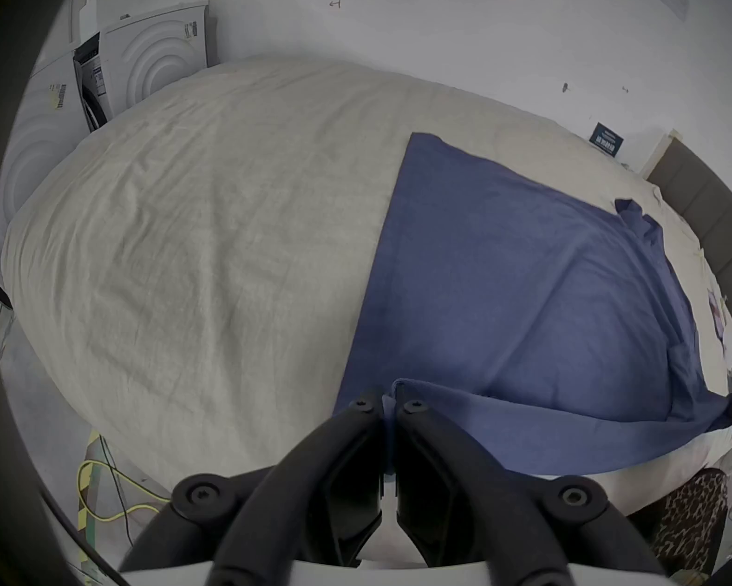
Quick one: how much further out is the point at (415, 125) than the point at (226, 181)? 0.129m
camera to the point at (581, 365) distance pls 0.203m
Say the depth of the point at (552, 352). 0.209m
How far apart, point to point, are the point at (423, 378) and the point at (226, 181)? 0.313m
